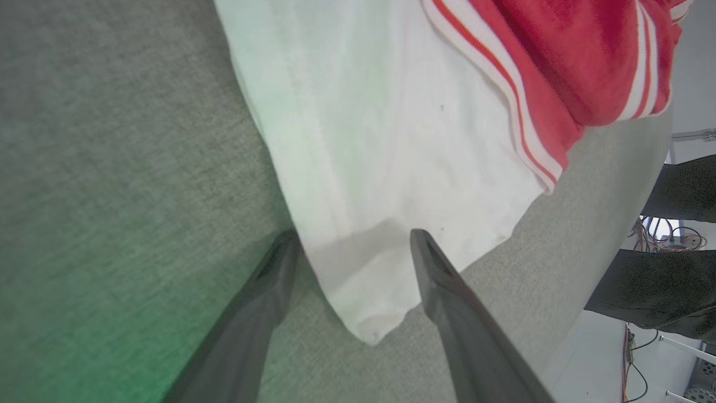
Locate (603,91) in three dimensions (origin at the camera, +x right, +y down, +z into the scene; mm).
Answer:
(127, -57, 140)

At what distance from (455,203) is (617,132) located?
180 millimetres

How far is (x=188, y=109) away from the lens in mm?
73

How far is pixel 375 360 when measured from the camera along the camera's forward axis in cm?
11.7

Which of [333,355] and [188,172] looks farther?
[333,355]

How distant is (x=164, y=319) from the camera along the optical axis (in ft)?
0.25

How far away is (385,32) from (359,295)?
90 mm

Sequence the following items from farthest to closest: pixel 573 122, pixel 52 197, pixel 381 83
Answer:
pixel 573 122 → pixel 381 83 → pixel 52 197

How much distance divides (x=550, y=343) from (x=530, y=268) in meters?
0.07

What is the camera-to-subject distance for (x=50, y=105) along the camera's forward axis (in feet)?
0.20

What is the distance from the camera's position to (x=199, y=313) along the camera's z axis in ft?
0.27

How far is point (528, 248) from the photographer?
161 millimetres

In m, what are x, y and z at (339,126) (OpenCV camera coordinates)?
(-0.006, -0.024, 0.089)

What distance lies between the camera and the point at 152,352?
0.08 metres

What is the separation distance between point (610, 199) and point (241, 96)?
0.26 metres

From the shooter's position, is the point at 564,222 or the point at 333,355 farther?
the point at 564,222

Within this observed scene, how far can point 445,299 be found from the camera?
7.1 centimetres

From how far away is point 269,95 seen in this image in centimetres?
7.9

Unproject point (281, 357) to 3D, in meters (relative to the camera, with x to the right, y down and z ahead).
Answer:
(-0.025, 0.052, 0.095)

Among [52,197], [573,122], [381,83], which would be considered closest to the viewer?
[52,197]

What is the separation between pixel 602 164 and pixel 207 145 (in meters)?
0.24

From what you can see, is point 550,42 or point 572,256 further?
point 572,256
